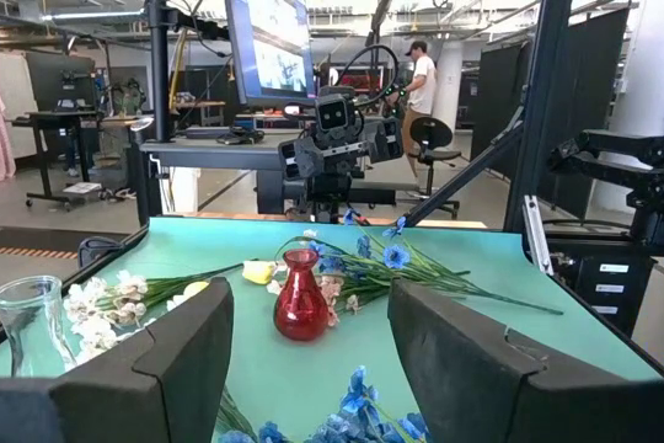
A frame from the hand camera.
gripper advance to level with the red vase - 30.7 cm
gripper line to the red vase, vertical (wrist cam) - 19.4 cm down
